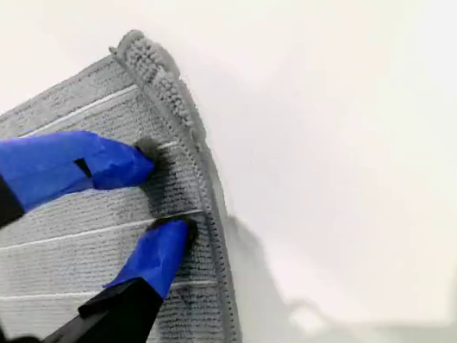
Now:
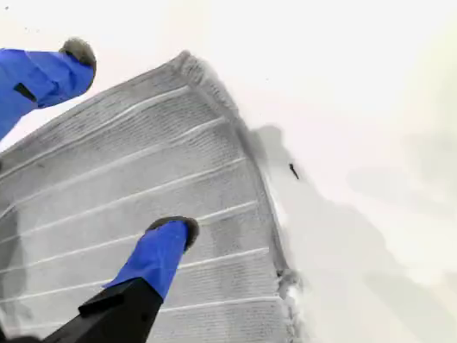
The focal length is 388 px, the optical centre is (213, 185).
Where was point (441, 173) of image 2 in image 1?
out of view
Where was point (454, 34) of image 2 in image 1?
out of view
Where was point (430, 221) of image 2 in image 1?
out of view
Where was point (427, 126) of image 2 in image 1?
out of view
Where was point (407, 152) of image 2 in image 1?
out of view
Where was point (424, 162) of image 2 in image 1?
out of view
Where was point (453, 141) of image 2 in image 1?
out of view
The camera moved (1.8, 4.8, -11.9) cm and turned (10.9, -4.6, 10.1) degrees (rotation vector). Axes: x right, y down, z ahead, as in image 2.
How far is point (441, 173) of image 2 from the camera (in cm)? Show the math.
Same point in image 1: out of view, so can't triangulate
Depth ≈ 14.6 cm
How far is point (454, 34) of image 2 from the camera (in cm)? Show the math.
Same point in image 1: out of view, so can't triangulate
Depth ≈ 14.5 cm
